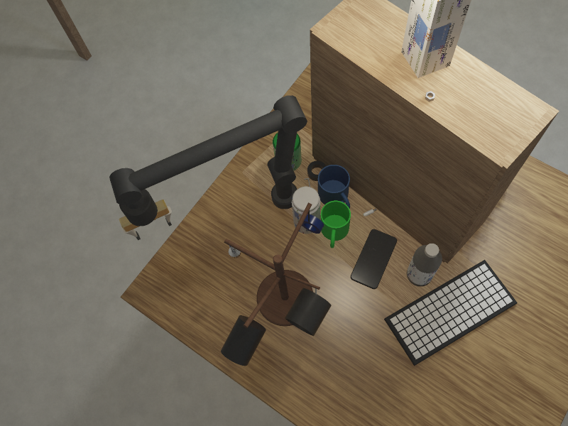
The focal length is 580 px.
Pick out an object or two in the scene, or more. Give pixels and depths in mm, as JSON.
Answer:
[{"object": "mug", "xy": [308, 312], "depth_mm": 1251}, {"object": "bottle", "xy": [424, 265], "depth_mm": 1336}, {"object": "phone", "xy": [373, 258], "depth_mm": 1486}]

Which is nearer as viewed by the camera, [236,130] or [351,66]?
[351,66]

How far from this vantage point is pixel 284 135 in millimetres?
1266

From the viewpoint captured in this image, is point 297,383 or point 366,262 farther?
point 366,262

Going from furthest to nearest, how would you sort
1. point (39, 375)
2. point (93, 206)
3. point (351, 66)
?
point (93, 206) > point (39, 375) > point (351, 66)

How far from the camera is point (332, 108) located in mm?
1324

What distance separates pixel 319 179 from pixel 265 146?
0.21m

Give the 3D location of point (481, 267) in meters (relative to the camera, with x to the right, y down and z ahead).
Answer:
(0.495, 0.136, 1.452)

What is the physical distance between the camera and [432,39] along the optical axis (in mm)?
1002

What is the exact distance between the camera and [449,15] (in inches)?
37.81

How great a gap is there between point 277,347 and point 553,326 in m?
0.67

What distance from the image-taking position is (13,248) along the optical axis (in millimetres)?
2379

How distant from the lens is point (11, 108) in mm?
2667

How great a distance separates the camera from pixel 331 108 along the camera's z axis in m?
1.33

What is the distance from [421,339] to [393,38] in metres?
0.70

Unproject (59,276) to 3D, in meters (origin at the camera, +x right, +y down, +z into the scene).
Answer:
(-0.901, 0.255, 2.319)

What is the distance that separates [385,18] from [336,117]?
10.22 inches

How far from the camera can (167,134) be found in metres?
2.56
